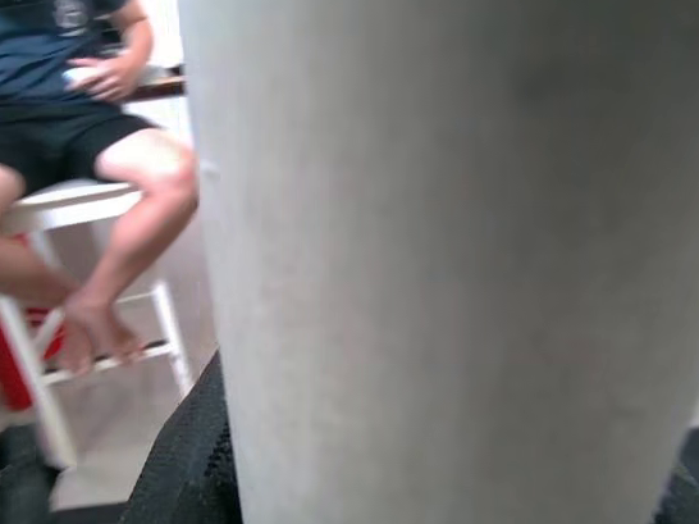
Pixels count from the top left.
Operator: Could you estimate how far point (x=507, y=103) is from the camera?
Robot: about 41 mm
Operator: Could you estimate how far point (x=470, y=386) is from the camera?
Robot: about 52 mm
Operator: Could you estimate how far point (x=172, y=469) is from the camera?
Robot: about 63 mm
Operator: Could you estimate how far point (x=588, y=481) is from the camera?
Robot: about 58 mm
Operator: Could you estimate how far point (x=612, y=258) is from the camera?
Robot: about 46 mm
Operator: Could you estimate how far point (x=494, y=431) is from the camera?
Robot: about 54 mm
